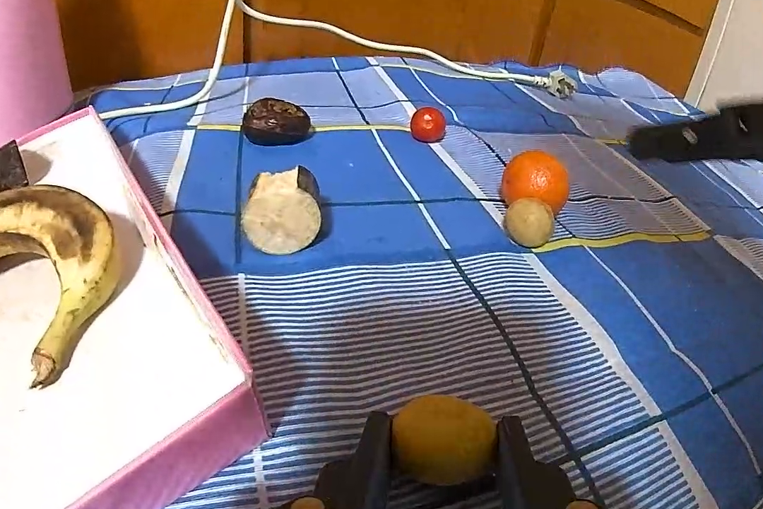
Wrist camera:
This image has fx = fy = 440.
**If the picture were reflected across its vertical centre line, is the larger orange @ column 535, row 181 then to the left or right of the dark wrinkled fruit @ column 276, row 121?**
left

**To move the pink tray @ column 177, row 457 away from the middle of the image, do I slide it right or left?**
left

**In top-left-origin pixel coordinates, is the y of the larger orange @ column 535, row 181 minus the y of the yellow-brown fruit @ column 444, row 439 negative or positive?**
negative

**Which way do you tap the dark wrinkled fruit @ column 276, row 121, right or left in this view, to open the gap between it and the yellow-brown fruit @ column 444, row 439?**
left

